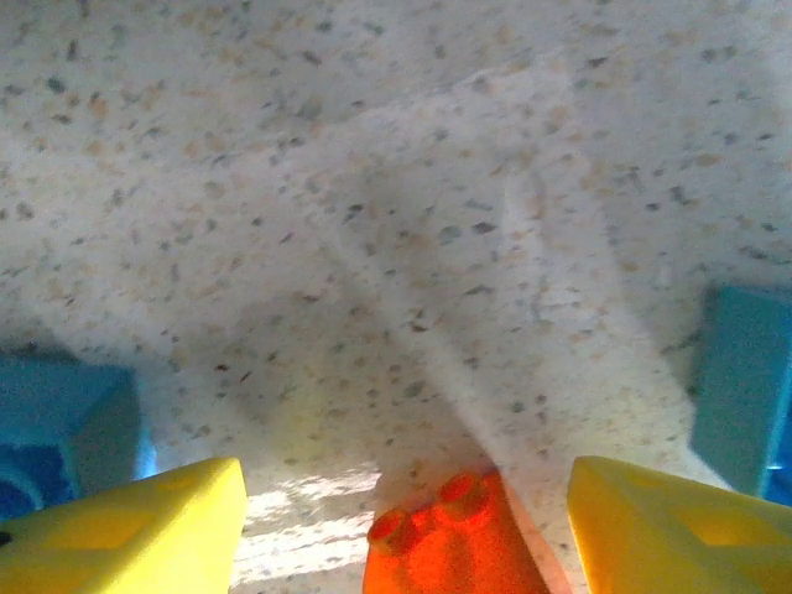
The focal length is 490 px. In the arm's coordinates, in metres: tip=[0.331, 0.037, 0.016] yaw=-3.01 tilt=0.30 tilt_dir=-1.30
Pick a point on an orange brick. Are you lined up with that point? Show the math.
Orange brick: pixel (453, 541)
Spot straight below the gripper: (406, 464)
Offset right in the picture ≈ 0.009 m
Offset up in the picture ≈ -0.008 m
Picture right, in the arm's axes = (cos(yaw), sin(yaw)) = (cos(-3.01), sin(-3.01)) = (-0.991, -0.131)
Picture up, in the arm's axes = (-sin(yaw), cos(yaw)) = (0.131, -0.991)
Move = offset right × picture right + offset up × picture up = 0.009 × (-0.991, -0.131) + (-0.008) × (0.131, -0.991) = (-0.010, 0.007) m
Target = tip + move = (0.331, 0.037) + (-0.010, 0.007) = (0.321, 0.044) m
Distance to move = √((-0.010)² + 0.007²) = 0.012 m
Lined up (within 0.02 m)? 0.012 < 0.02, so yes
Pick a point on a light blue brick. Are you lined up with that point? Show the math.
Light blue brick: pixel (62, 426)
Spot straight below the gripper: (406, 464)
Offset right in the picture ≈ -0.052 m
Offset up in the picture ≈ 0.020 m
Picture right, in the arm's axes = (cos(yaw), sin(yaw)) = (cos(-3.01), sin(-3.01)) = (-0.991, -0.131)
Picture up, in the arm's axes = (-sin(yaw), cos(yaw)) = (0.131, -0.991)
Move = offset right × picture right + offset up × picture up = -0.052 × (-0.991, -0.131) + 0.020 × (0.131, -0.991) = (0.054, -0.013) m
Target = tip + move = (0.331, 0.037) + (0.054, -0.013) = (0.385, 0.024) m
Distance to move = √(0.054² + (-0.013)²) = 0.056 m
Lined up (within 0.02 m)? 0.056 ≥ 0.02, so no
